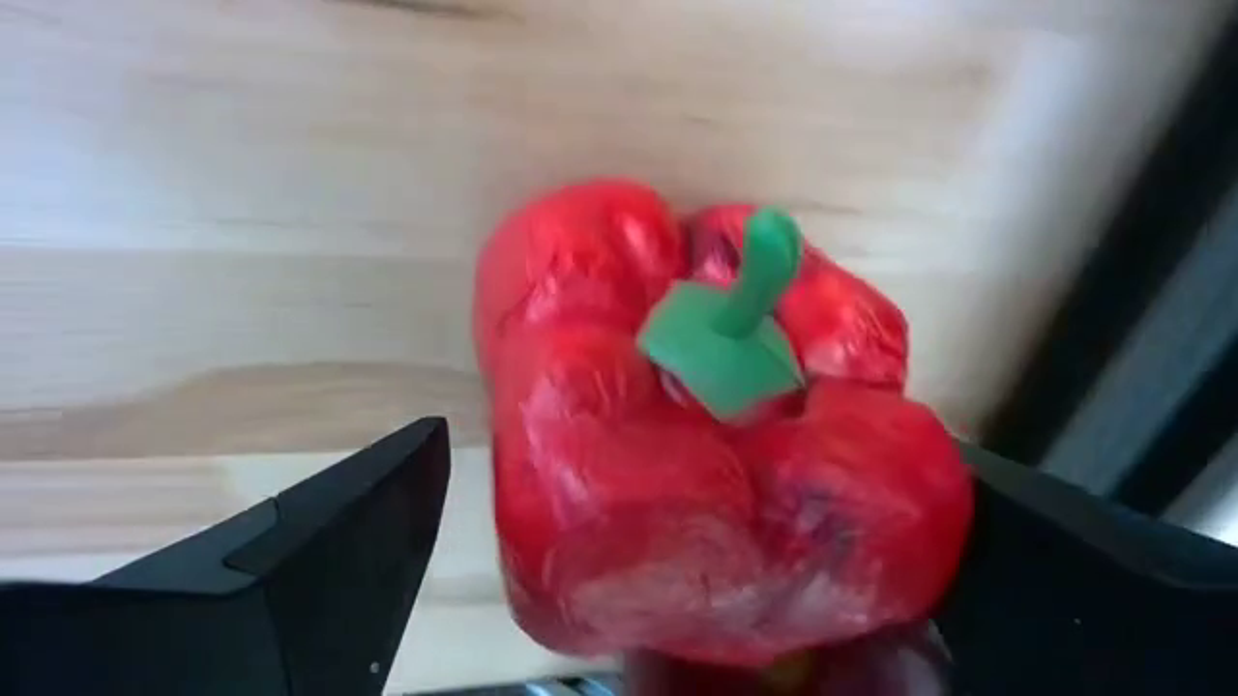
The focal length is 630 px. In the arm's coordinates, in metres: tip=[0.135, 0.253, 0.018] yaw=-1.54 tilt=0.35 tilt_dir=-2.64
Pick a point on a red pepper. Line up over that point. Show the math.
Red pepper: at (732, 542)
Going straight down, the gripper lands at: (674, 454)
Gap right in the image ≈ -0.002 m
Gap up in the image ≈ 0.022 m, after correcting for the viewing angle (in raw pixels, the point is below the landing spot)
Image right, in the arm's axes = (cos(yaw), sin(yaw)) = (cos(-1.54), sin(-1.54)) = (0.031, -1.000)
Image up, in the arm's axes = (-sin(yaw), cos(yaw)) = (1.000, 0.031)
Move = gap right × image right + gap up × image up = -0.002 × (0.031, -1.000) + 0.022 × (1.000, 0.031) = (0.022, 0.003) m
Goal = tip + move = (0.135, 0.253) + (0.022, 0.003) = (0.157, 0.256) m
Length of the move = √(0.022² + 0.003²) = 0.022 m
Lined up before moving (within 0.02 m)? 0.022 ≥ 0.02, so no
